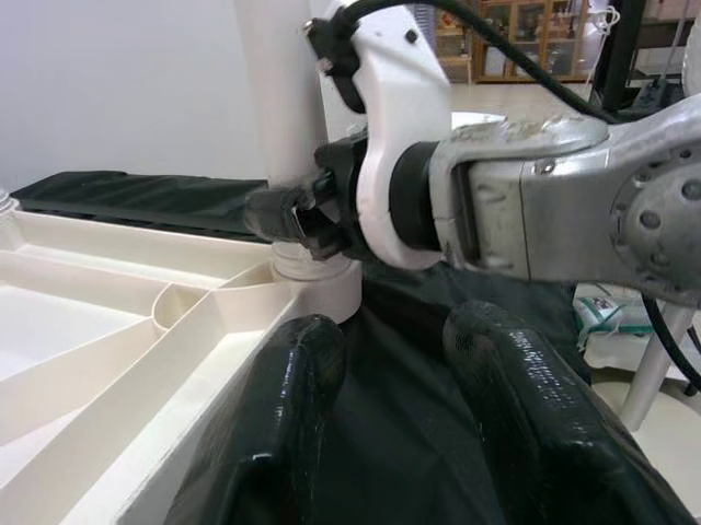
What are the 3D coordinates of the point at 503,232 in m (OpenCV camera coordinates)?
(0.050, -0.010, 0.151)

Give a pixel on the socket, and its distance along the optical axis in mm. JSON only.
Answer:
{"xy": [312, 284], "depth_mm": 263}

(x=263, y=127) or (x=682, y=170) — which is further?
(x=263, y=127)

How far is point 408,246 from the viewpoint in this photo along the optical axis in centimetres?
18.0

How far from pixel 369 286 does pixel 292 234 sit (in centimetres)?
11.8

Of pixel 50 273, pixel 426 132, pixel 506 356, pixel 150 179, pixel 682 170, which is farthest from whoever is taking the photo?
pixel 150 179

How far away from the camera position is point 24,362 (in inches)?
10.27

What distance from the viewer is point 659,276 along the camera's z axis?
12.9 centimetres

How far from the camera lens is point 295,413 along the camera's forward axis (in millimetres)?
65

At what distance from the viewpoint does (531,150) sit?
13.6cm

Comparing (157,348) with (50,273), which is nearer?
(157,348)

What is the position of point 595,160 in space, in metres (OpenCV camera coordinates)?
(0.068, -0.029, 0.127)

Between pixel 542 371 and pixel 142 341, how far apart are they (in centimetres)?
24.2

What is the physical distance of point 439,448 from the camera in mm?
194

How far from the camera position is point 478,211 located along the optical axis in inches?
6.06

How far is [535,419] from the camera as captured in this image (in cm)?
6.2

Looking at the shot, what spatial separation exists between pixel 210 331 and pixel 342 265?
0.276 ft

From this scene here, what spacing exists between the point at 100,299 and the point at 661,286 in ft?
1.04
